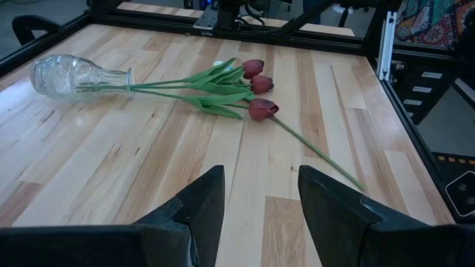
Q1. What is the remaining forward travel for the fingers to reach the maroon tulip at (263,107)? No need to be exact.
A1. approximately 11 in

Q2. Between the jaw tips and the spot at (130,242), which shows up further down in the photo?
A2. the spot at (130,242)

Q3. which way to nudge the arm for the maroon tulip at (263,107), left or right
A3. right

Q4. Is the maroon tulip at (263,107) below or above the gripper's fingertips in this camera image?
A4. above

